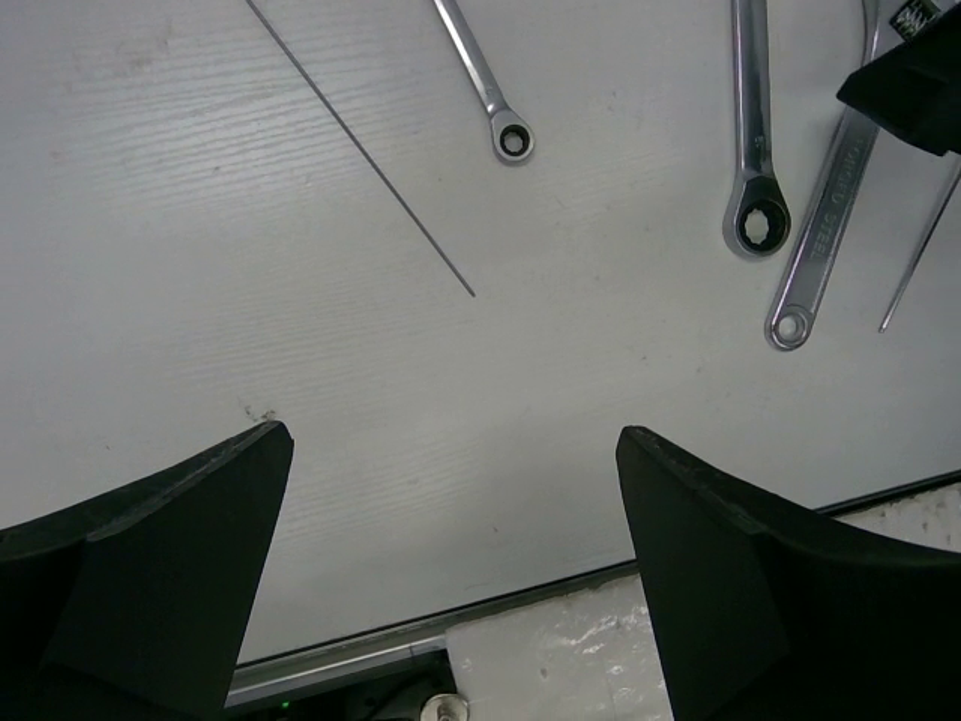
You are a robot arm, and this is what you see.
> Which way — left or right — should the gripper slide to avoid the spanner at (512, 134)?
left
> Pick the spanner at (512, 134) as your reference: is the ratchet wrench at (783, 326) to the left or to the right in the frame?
right
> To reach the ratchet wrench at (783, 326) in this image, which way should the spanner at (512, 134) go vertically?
down
